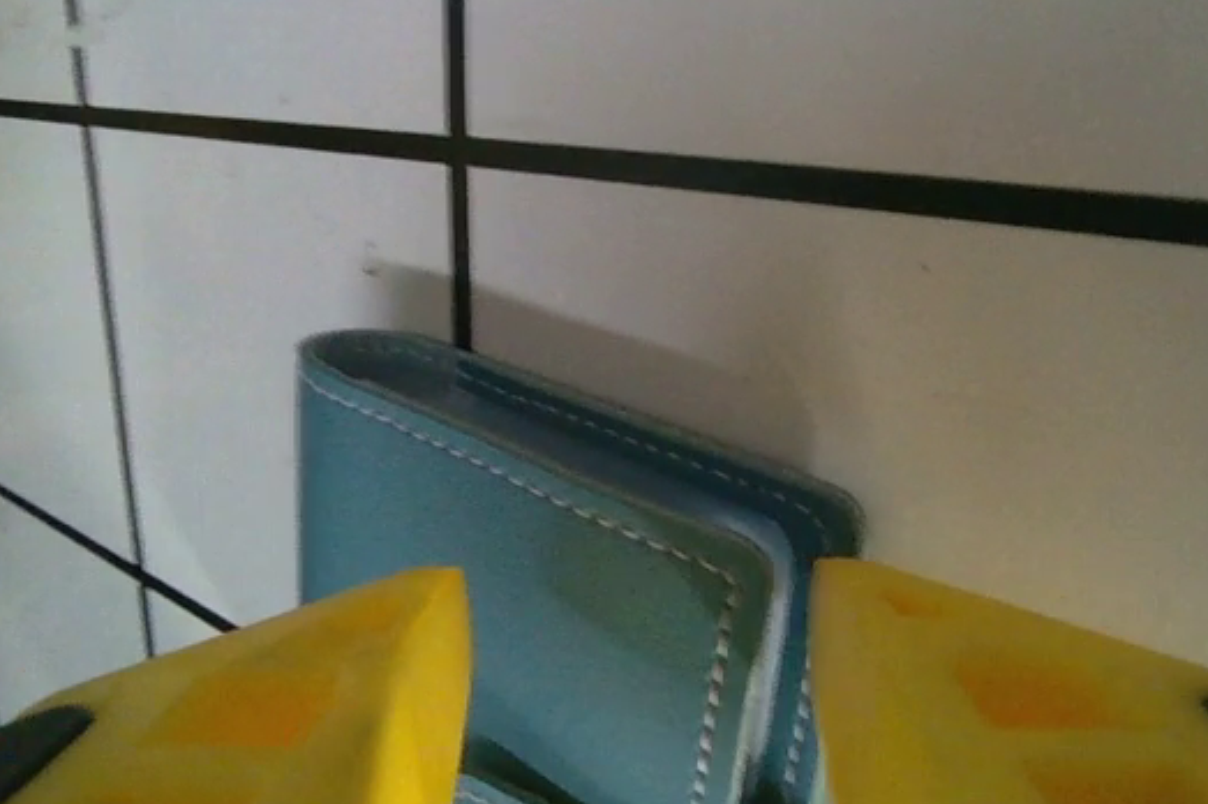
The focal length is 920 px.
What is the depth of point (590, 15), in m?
0.105
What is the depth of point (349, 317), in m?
0.140
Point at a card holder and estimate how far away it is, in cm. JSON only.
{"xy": [634, 555], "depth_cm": 9.1}
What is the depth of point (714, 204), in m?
0.101
